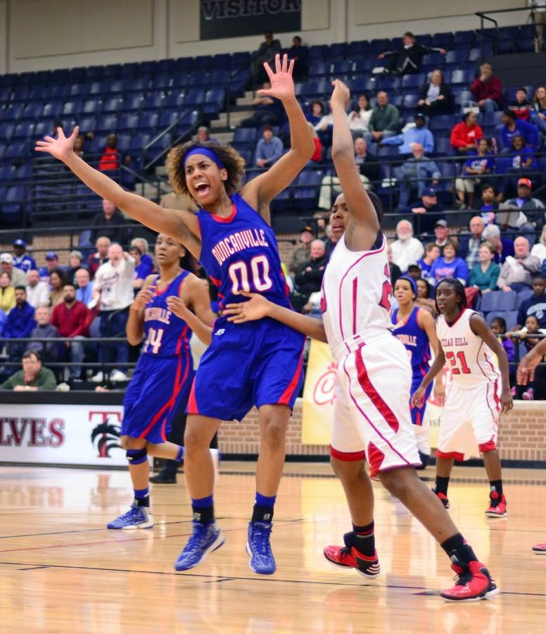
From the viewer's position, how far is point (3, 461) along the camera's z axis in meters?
13.5

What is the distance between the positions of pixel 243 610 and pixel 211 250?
1.70 meters

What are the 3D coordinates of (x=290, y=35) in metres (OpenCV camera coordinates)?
(0.38, -6.16, 23.19)

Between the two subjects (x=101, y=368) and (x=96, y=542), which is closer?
(x=96, y=542)

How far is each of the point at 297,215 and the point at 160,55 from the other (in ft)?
29.3

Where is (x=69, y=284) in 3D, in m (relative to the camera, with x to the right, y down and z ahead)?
(-2.93, -0.47, 15.23)

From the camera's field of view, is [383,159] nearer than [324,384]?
No

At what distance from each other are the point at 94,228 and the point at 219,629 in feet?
46.2

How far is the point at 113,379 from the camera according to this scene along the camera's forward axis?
558 inches

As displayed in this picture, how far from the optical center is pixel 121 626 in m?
3.61

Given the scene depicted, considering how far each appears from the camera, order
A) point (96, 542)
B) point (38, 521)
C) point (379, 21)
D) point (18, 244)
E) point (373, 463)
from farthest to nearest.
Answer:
point (379, 21) > point (18, 244) > point (38, 521) > point (96, 542) > point (373, 463)

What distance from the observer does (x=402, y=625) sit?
3.67 metres

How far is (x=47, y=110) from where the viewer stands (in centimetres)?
2311

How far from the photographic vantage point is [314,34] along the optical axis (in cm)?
2291

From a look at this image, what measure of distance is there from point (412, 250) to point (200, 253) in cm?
949

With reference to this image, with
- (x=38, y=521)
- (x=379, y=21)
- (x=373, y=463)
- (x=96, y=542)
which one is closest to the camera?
(x=373, y=463)

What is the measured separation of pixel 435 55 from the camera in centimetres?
1969

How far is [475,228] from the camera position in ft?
45.8

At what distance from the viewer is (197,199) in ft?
16.6

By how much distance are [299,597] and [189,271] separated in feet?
12.9

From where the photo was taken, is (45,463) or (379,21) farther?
(379,21)

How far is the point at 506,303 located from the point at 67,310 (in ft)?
19.7

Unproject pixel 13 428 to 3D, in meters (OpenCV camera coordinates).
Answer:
(-3.33, 1.43, 13.56)
